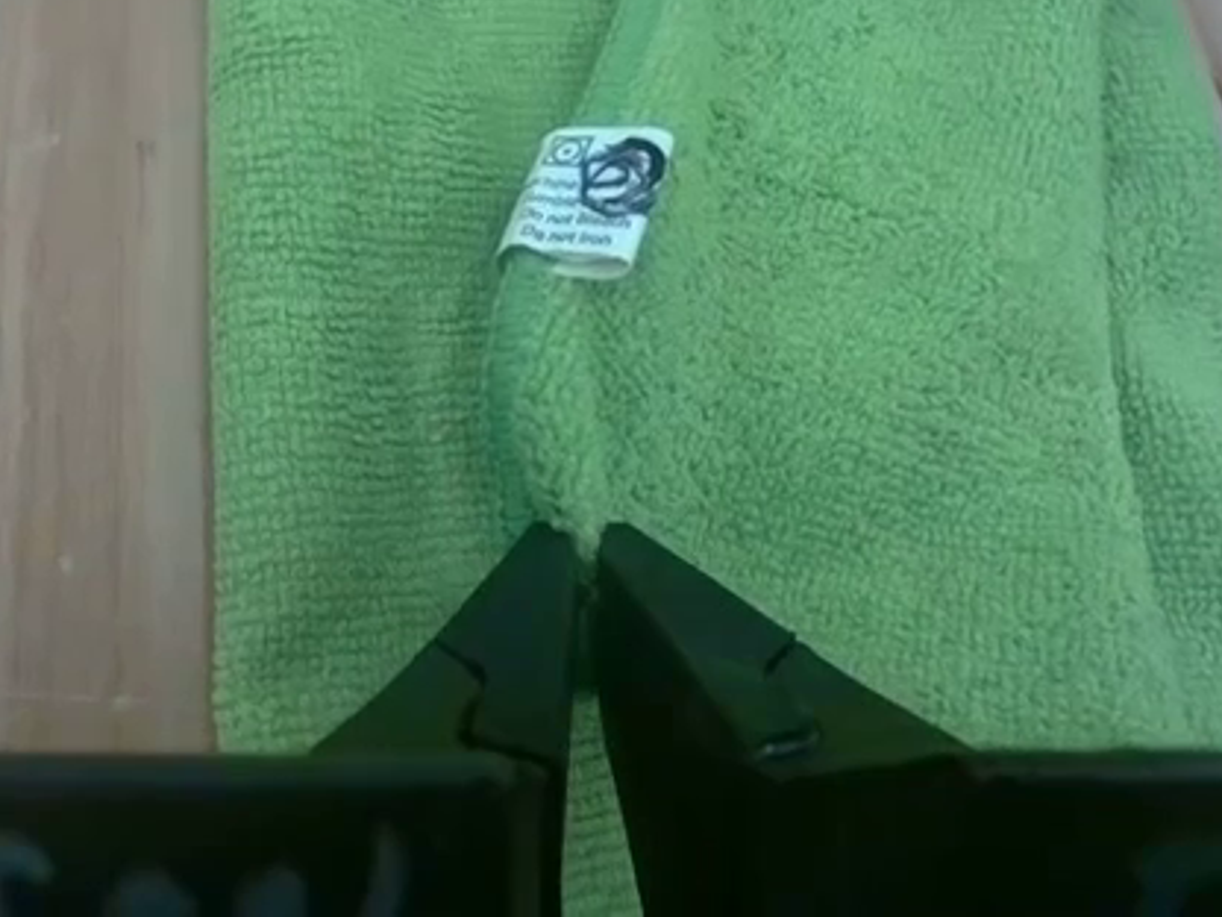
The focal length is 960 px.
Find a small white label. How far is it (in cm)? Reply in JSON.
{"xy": [597, 171], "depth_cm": 12.7}
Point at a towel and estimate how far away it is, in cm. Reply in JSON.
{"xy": [906, 389], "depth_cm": 13.2}
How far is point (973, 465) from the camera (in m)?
0.130
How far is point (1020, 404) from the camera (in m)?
0.134
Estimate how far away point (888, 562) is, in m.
0.126
